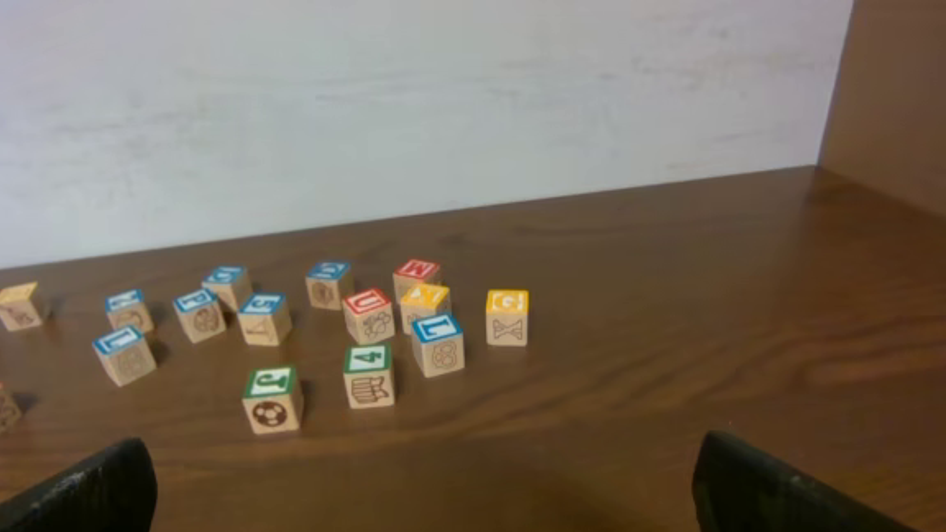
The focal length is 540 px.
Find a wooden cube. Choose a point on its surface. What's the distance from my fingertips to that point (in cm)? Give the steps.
Where the fingertips would meet: at (414, 488), depth: about 9.5 cm
Wooden cube: at (273, 399), depth: about 33.0 cm
Ahead = object depth - fingertip depth = 33.0 - 9.5 = 23.5 cm
Right of the fingertips: about -8.8 cm
Down from the fingertips: about 3.1 cm
Total distance = sqrt(ahead^2 + right^2 + down^2) = sqrt(23.5^2 + (-8.8)^2 + 3.1^2) = 25.3 cm
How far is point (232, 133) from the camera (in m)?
0.56
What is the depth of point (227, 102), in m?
0.54
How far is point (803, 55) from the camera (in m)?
0.58
